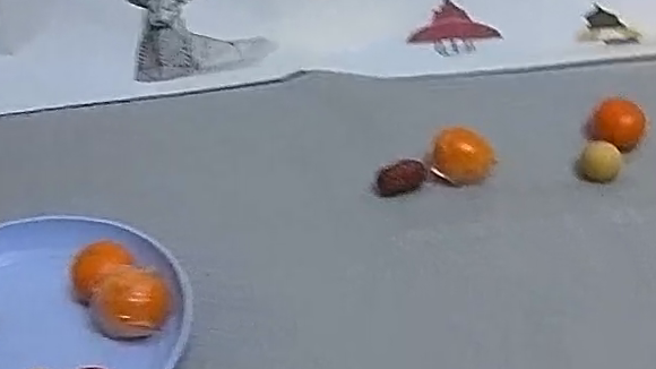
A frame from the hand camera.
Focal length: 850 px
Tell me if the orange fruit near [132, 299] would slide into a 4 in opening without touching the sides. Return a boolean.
true
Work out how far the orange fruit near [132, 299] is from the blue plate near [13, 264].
approximately 4.5 in
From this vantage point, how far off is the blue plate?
approximately 20.3 in
